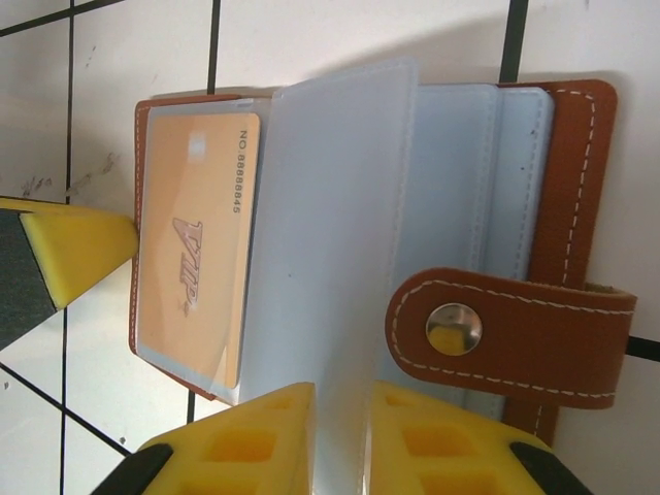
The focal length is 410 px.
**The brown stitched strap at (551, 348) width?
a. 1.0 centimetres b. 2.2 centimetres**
b

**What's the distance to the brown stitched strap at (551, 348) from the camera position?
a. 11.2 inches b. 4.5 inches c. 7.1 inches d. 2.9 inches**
d

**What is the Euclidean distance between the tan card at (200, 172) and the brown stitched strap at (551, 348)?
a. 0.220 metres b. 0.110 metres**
b

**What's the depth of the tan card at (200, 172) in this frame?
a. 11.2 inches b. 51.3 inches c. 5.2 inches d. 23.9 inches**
c

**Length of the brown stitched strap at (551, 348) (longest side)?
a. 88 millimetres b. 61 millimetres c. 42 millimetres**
c

